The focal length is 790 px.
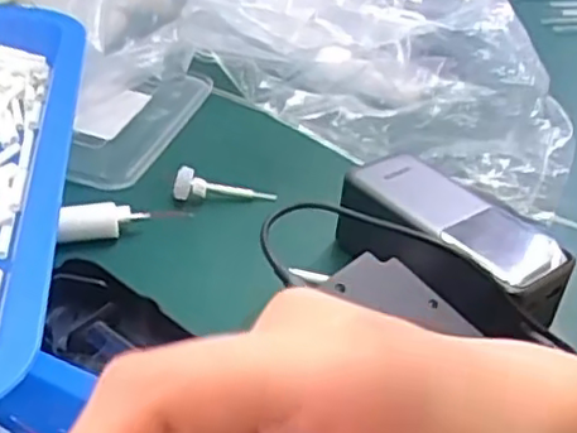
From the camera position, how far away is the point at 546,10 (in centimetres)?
78.1

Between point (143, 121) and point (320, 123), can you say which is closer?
point (320, 123)

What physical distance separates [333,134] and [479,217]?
14.2 cm

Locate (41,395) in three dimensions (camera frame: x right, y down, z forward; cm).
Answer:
(-10.6, 7.7, 33.2)

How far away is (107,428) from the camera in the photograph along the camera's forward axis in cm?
13.3

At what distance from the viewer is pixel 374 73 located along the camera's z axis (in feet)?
1.92

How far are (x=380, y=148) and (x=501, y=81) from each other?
9.0 centimetres

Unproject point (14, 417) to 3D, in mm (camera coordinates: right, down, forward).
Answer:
(-117, 86, 330)

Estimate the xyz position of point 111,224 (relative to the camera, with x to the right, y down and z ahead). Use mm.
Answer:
(-103, 5, 461)

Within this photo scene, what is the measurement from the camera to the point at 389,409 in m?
0.15

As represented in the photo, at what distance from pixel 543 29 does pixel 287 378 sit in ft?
2.28

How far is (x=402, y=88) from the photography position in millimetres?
593

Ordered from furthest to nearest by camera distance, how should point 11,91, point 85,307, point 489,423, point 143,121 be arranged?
point 143,121 > point 11,91 > point 85,307 > point 489,423

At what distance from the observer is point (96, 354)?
0.37 meters

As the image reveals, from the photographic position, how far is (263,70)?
528mm

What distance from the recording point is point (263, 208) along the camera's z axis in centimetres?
50.8

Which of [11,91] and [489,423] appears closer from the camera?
[489,423]

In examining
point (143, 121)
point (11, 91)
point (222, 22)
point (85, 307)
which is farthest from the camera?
point (143, 121)

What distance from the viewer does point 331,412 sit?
0.15 m

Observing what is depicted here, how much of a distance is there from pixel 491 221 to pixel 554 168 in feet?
0.43

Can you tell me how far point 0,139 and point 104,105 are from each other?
0.494 ft

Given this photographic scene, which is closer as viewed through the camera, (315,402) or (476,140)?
(315,402)

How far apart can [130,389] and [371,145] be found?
16.17 inches
